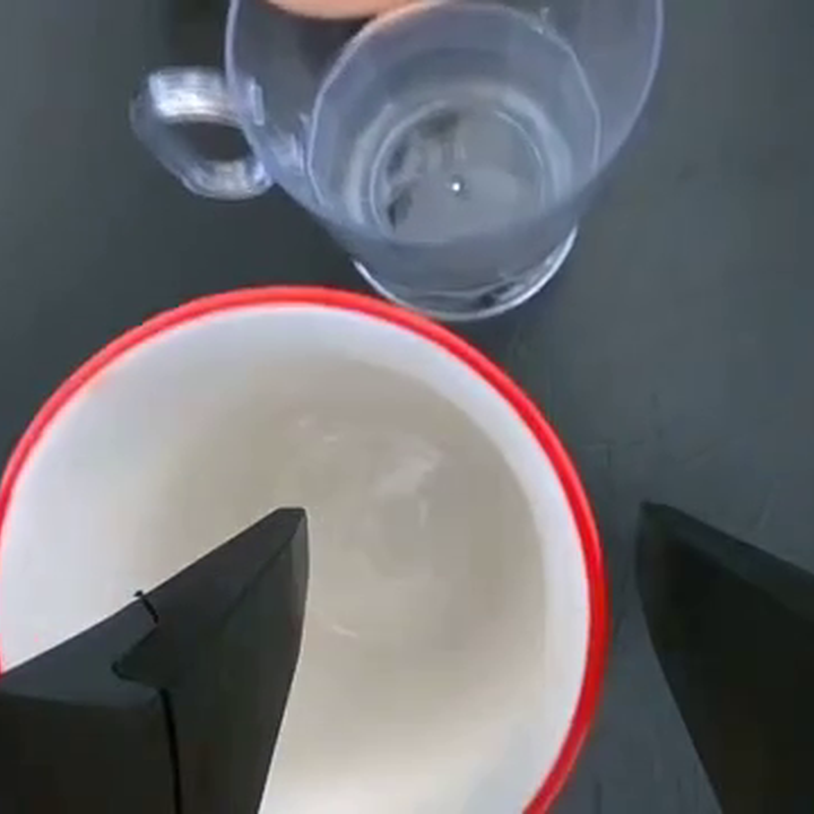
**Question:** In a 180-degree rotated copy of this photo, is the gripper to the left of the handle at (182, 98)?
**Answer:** yes

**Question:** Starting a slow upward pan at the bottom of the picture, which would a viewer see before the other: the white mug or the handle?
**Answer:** the white mug

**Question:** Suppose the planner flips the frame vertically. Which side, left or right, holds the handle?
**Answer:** left

